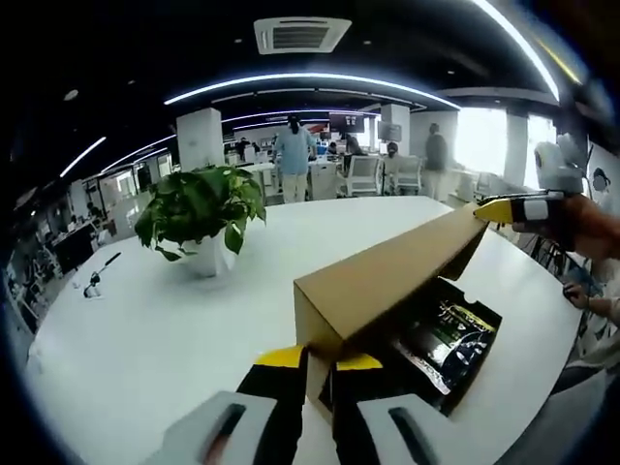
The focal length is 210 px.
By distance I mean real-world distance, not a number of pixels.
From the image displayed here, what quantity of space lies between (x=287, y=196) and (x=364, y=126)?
66.23 inches

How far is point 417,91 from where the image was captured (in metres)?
2.916

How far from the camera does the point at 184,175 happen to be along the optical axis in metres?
0.351

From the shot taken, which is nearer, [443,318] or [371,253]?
[371,253]

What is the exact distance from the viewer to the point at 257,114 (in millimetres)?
4699

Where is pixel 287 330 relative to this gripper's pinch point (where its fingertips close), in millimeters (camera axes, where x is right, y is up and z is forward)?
(-57, -95, 232)

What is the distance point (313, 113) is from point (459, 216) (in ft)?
20.914

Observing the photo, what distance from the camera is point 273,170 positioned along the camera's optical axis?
278.0 cm

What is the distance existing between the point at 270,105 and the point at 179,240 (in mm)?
5955

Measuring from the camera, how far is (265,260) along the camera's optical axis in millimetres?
571

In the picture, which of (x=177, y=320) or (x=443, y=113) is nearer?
(x=177, y=320)

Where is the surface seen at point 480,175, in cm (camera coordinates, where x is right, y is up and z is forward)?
(324.1, 154.3, 294.5)

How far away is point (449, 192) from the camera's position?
3325mm

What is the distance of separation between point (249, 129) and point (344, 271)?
6574 millimetres

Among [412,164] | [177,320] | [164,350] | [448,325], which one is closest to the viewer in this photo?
[448,325]

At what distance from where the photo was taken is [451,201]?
3467mm

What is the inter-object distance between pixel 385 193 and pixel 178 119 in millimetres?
5246

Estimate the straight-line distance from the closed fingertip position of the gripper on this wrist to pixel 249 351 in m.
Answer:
0.257

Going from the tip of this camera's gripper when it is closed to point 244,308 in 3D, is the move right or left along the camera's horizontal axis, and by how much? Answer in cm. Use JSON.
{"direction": "left", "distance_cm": 15.8}

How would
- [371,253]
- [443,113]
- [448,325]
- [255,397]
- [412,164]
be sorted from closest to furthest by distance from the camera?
[255,397]
[371,253]
[448,325]
[412,164]
[443,113]

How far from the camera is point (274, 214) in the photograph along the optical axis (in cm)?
90.1

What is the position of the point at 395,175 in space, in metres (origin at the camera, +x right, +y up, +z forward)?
(1.170, 1.170, 2.813)

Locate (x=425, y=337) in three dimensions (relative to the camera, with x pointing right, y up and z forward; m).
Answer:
(0.154, -0.123, 0.247)

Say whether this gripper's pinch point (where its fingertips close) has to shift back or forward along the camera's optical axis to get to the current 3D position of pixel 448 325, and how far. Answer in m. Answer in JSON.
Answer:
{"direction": "forward", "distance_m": 0.132}

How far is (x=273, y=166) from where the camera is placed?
2834 mm

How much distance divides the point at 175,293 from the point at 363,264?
537mm

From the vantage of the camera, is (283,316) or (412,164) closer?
(283,316)
